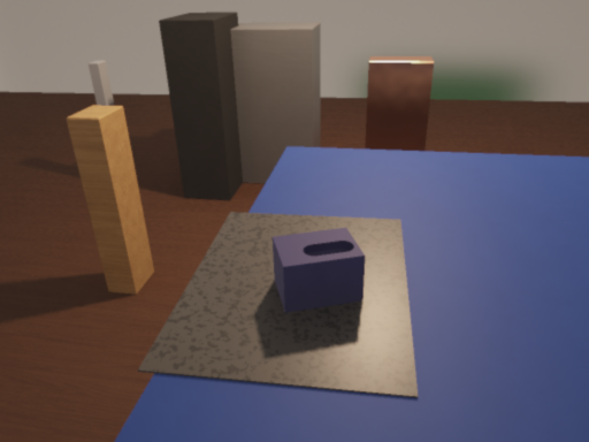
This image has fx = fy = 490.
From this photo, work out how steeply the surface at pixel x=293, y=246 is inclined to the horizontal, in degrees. 0
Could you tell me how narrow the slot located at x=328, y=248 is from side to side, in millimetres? 32
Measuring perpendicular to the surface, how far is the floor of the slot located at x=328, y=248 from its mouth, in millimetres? 13
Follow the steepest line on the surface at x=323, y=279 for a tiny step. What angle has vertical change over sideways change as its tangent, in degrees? 90
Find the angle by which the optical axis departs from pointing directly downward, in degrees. 62
